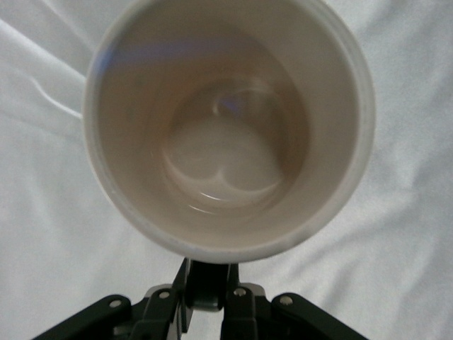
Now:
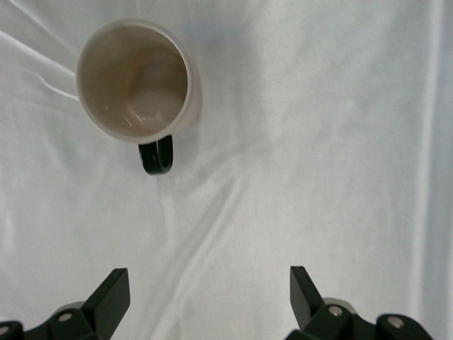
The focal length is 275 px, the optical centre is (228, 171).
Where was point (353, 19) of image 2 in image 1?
out of view
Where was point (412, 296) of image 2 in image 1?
out of view
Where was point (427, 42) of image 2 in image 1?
out of view
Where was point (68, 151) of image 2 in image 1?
[64, 201]
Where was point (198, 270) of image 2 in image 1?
out of view
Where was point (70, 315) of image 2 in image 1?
on the gripper
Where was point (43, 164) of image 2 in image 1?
[22, 218]
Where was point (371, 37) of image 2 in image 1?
out of view
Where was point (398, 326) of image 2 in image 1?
on the gripper
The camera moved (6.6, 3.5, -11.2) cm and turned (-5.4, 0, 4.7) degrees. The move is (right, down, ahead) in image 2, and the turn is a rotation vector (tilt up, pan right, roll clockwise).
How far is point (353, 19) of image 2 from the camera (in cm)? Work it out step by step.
Same point in image 1: out of view, so can't triangulate
Estimated depth ~ 27.2 cm
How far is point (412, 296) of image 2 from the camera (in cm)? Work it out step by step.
Same point in image 1: out of view, so can't triangulate
Estimated depth ~ 31.4 cm
